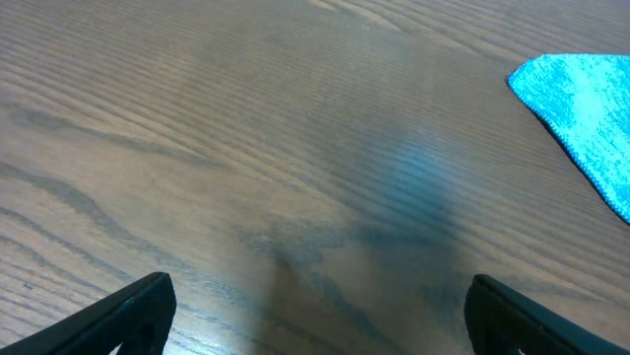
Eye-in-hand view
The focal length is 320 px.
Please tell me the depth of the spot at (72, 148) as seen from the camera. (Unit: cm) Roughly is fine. 21 centimeters
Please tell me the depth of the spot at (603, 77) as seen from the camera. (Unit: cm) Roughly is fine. 27 centimeters
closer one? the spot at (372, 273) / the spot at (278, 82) The spot at (372, 273)
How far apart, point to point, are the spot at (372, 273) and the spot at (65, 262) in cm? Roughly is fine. 18 centimeters
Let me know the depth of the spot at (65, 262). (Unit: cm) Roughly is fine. 18 centimeters
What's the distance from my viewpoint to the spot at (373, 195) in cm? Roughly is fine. 22 centimeters
